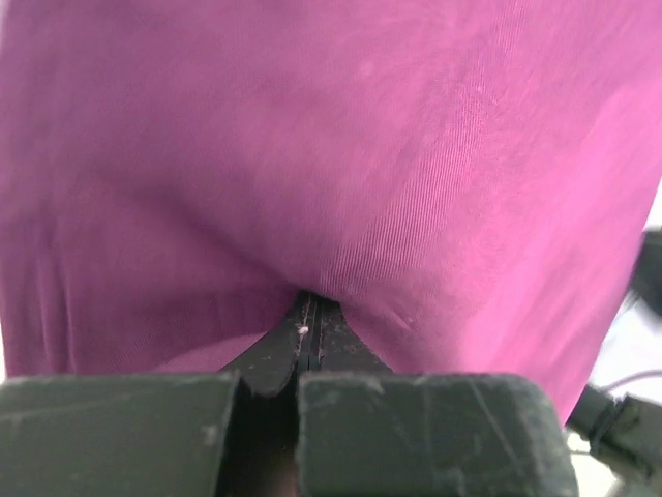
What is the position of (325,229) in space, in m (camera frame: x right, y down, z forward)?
(-0.003, -0.008, 0.125)

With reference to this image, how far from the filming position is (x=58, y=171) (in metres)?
0.112

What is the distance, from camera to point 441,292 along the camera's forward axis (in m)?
0.141

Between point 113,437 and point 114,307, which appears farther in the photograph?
point 114,307

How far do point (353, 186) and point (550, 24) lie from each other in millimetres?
98

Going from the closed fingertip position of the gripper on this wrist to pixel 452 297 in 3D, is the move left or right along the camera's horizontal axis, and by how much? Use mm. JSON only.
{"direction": "right", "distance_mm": 48}

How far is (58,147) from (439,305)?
0.127 meters

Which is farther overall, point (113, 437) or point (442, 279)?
point (442, 279)

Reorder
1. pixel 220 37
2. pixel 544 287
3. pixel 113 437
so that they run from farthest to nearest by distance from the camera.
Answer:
1. pixel 544 287
2. pixel 220 37
3. pixel 113 437

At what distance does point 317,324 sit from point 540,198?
115 mm

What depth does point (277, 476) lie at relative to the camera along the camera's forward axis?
6.3cm

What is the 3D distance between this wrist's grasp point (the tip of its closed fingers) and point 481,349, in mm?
72

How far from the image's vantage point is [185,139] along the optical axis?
4.50 inches

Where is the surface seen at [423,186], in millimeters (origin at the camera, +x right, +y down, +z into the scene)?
(30, -22, 134)

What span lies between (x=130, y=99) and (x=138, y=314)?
2.55 inches

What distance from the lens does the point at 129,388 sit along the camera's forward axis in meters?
0.034

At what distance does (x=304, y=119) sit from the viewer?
4.78 inches

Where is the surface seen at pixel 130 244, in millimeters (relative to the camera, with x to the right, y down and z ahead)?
(-61, -3, 122)

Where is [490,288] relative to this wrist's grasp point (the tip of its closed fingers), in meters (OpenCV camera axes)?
(0.067, -0.003, 0.008)

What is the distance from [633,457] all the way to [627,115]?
16.40 inches

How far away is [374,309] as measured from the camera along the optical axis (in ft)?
0.441

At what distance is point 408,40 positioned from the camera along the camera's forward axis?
0.422ft

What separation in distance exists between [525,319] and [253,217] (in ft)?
0.451

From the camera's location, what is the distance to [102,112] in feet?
0.357

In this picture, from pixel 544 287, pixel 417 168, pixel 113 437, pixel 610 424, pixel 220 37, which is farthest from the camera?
pixel 610 424

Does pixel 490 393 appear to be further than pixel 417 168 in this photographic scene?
No

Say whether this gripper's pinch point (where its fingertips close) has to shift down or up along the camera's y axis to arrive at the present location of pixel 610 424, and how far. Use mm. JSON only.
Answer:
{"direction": "down", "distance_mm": 176}
